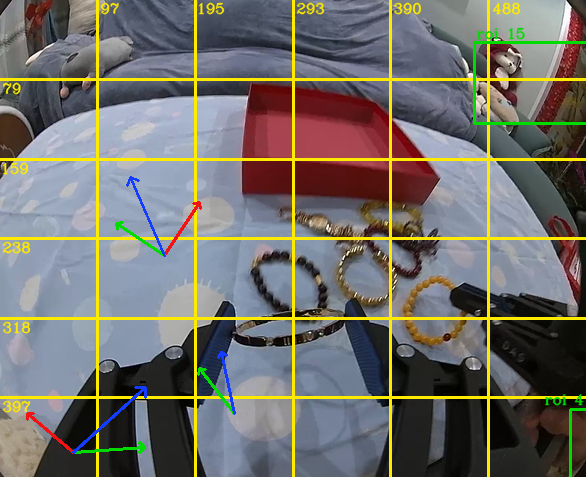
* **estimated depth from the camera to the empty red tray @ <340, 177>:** 0.25 metres
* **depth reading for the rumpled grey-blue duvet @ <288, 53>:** 0.87 metres
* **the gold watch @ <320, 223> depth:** 0.24 metres
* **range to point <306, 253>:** 0.23 metres
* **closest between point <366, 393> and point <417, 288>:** point <366, 393>
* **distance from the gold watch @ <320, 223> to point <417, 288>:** 0.12 metres
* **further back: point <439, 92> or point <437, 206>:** point <439, 92>
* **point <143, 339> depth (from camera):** 0.15 metres
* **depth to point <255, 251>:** 0.22 metres
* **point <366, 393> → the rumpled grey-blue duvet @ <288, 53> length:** 1.20 metres
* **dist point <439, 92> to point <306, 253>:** 1.32 metres
